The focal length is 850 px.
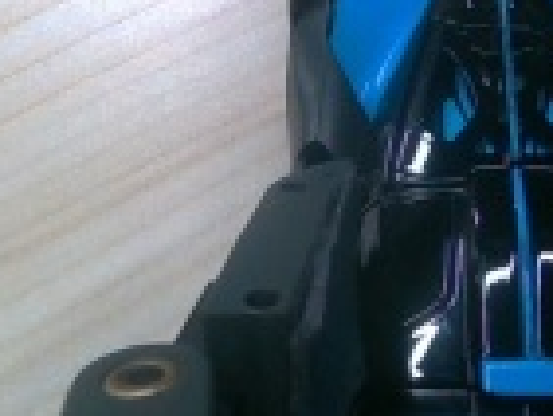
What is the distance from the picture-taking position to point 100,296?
14.4 centimetres

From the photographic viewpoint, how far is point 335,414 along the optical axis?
0.262ft

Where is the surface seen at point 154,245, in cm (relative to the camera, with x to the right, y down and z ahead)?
(-1.9, 0.6, 14.8)

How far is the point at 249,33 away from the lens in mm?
173

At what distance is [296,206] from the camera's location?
0.292 ft

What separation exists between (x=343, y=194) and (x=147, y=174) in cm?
7.1

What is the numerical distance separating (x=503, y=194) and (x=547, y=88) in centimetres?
1.9

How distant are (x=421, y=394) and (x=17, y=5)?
0.131 m

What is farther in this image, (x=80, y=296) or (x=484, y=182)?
(x=80, y=296)

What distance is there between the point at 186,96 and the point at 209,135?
0.035ft

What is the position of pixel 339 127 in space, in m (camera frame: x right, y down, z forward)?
(0.008, -0.010, 0.108)

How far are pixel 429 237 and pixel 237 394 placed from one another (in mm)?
30

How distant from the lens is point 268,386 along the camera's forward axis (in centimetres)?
7.2

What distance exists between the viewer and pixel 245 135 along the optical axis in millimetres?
159

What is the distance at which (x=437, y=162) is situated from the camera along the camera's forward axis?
98 mm

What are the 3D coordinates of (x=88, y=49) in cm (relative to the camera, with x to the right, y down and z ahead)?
(-3.5, -3.1, 17.4)

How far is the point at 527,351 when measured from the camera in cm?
8.3

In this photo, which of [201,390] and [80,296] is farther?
[80,296]

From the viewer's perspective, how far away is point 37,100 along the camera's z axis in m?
0.168

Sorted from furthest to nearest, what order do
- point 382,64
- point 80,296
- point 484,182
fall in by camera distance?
point 80,296 > point 382,64 > point 484,182

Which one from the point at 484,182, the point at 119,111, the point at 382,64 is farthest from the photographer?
the point at 119,111

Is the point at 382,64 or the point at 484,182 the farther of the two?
the point at 382,64

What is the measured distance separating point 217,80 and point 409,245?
8.4cm
